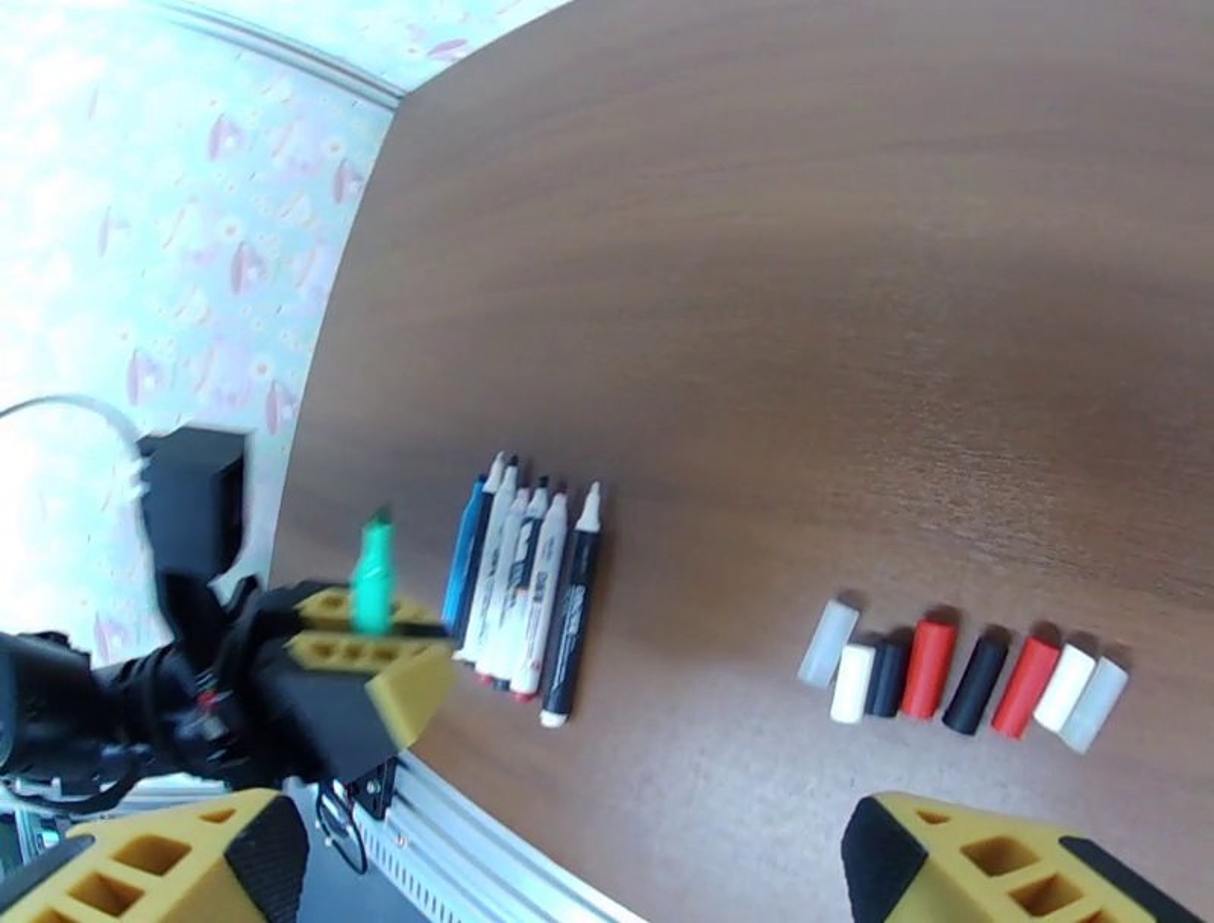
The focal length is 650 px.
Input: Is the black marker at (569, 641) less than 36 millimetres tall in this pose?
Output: yes
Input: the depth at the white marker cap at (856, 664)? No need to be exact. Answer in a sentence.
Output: In camera coordinates, the white marker cap at (856, 664) has a depth of 245 millimetres.
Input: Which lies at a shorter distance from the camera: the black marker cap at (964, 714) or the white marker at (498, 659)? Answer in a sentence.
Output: Between the black marker cap at (964, 714) and the white marker at (498, 659), the one closer to the camera is the black marker cap.
